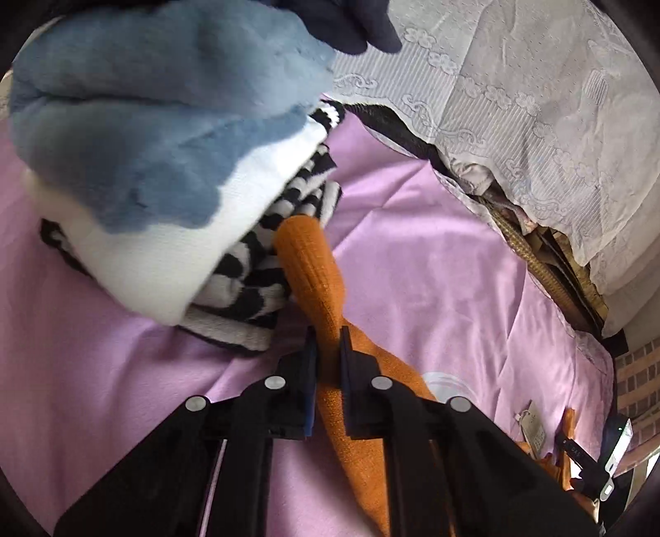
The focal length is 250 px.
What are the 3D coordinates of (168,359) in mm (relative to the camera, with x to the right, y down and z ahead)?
(-93, 52, 121)

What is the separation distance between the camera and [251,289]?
0.122 metres

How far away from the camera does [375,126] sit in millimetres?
408

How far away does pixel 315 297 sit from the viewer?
110 millimetres

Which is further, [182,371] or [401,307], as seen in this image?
[401,307]

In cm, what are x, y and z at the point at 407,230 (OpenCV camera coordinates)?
(9.3, -4.7, 27.8)

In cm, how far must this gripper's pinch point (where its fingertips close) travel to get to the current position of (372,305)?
8.9

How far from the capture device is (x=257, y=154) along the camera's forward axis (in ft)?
0.380

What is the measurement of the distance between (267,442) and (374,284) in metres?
0.182

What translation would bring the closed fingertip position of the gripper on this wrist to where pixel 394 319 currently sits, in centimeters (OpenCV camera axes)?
(6.0, 0.7, 8.2)

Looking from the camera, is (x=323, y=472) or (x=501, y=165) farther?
(x=501, y=165)

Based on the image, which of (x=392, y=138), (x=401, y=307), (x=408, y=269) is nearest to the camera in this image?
(x=401, y=307)

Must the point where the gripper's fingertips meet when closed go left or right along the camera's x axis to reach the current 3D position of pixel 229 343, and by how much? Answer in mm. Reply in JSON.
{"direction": "left", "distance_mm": 55}

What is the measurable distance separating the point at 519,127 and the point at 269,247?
469mm

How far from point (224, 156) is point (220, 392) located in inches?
4.78

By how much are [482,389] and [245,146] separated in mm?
289

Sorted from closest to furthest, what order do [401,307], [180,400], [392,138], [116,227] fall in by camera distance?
[116,227]
[180,400]
[401,307]
[392,138]

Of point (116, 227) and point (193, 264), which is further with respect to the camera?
point (193, 264)

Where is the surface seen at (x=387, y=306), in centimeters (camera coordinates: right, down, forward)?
(5.3, 3.1, 21.6)

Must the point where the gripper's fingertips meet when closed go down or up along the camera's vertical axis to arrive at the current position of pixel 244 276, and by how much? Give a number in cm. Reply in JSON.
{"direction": "up", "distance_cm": 3.2}

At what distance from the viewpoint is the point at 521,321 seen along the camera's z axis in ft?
0.904

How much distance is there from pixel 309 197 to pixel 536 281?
435 mm

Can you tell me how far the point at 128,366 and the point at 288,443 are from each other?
0.348 feet

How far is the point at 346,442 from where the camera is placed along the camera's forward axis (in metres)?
0.108

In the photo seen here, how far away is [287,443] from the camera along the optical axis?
125 mm

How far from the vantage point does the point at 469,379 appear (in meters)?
0.208

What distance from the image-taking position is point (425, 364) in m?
0.200
